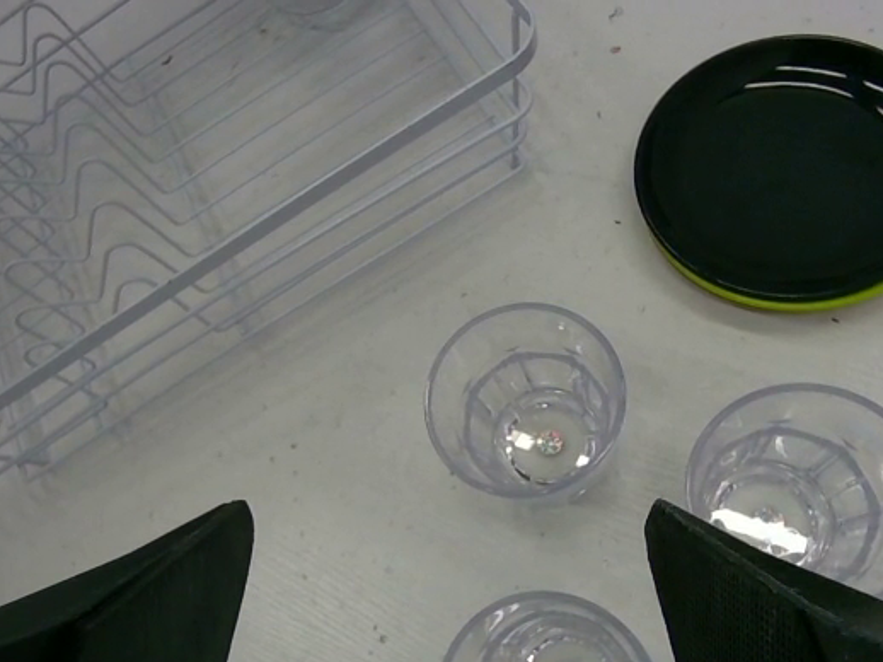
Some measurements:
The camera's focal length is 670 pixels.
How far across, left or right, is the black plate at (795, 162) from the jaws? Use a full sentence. The sideways correction needed to align the end effector with the black plate at (795, 162) is 17.6 cm right.
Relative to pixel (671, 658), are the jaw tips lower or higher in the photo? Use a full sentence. The jaw tips are higher in the photo.
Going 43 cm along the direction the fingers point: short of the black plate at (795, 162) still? no
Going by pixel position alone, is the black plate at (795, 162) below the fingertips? No.
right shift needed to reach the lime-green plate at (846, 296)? yes
